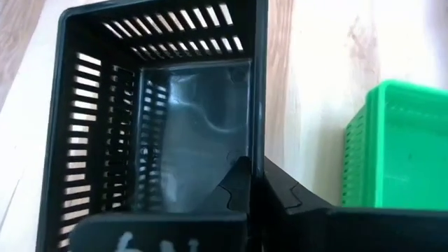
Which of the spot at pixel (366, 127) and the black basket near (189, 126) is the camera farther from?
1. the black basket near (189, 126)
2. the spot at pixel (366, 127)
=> 2
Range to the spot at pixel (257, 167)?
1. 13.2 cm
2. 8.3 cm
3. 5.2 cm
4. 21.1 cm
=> 2
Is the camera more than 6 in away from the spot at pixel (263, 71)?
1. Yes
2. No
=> 2
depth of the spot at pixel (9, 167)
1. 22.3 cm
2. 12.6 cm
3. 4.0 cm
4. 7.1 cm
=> 1
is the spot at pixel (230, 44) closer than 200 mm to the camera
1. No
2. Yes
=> 2
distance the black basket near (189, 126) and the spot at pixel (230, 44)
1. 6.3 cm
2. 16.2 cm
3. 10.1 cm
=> 1
